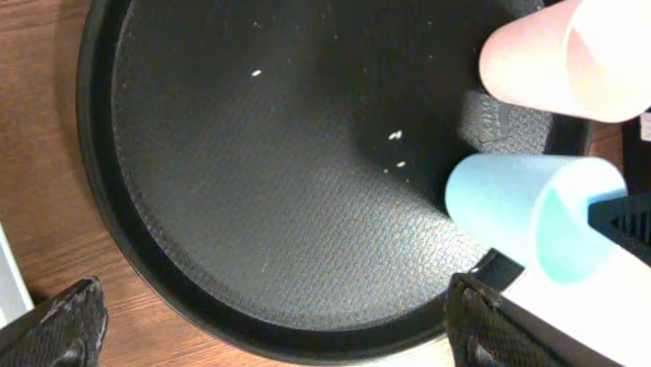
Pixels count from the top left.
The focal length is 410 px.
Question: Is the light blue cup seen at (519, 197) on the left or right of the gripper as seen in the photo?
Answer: right

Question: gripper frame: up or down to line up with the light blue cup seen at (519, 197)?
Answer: down

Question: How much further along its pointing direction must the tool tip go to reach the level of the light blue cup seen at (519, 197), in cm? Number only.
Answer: 12.9

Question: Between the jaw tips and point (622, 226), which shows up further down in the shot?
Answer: the jaw tips

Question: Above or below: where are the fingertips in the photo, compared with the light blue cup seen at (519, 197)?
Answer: below

